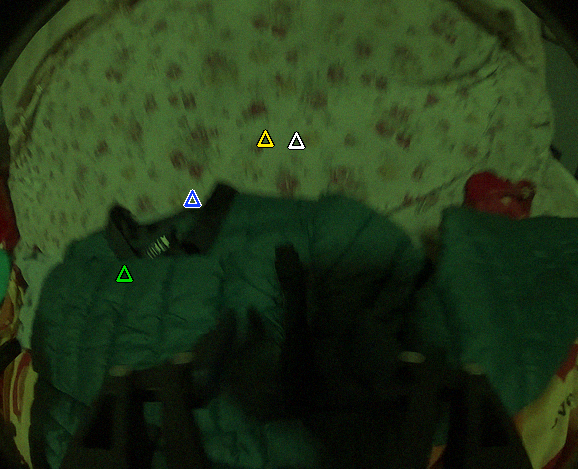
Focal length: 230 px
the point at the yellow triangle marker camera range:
25.5 centimeters
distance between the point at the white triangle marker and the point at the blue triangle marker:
14.4 centimeters
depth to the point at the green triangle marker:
20.4 centimeters
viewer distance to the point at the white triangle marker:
25.4 centimeters
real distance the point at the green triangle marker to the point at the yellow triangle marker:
22.9 centimeters
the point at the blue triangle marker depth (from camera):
26.3 centimeters
